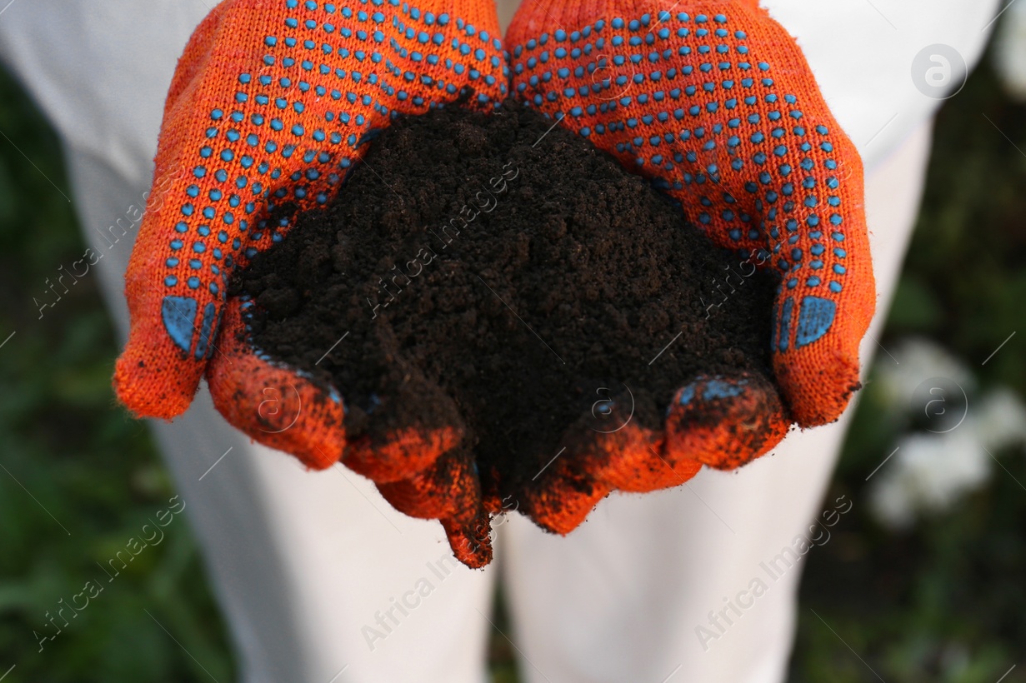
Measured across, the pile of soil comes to 15.6 centimetres.
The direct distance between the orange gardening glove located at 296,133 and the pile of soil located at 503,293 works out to 7.9 centimetres.
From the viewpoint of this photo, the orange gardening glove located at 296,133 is 44.0 centimetres away.
